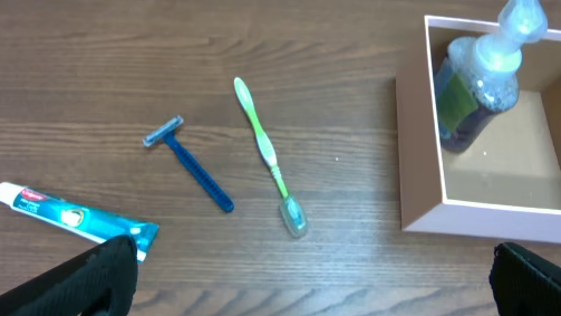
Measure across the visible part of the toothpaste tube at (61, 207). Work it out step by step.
Actual span ≈ 14.4 cm
Endpoints: (3, 183), (150, 244)
Span in the image = √((150 - 3)² + (244 - 183)²) = 159 px
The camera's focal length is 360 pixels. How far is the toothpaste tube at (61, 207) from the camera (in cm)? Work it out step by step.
Distance from the camera = focal length × actual span / span in the image = 360 × 14.4 / 159 = 32.6 cm
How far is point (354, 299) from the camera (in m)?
0.321
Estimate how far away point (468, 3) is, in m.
0.509
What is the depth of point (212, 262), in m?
0.324
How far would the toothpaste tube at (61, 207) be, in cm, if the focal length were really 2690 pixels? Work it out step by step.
Distance from the camera = focal length × actual span / span in the image = 2690 × 14.4 / 159 = 243.6 cm
